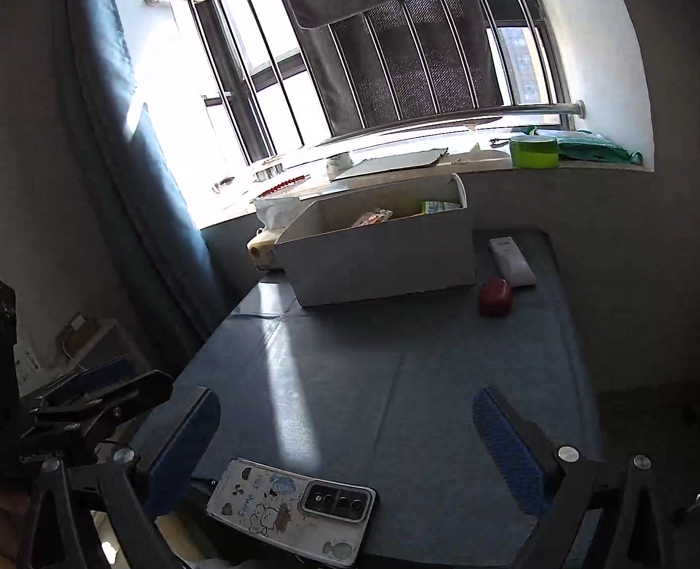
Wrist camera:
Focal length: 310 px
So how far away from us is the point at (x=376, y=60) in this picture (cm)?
80.0 centimetres
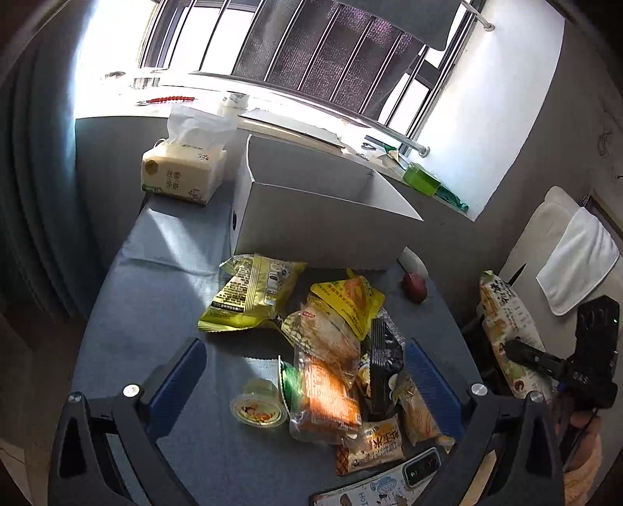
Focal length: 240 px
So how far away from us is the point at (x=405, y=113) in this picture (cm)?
82.8 centimetres
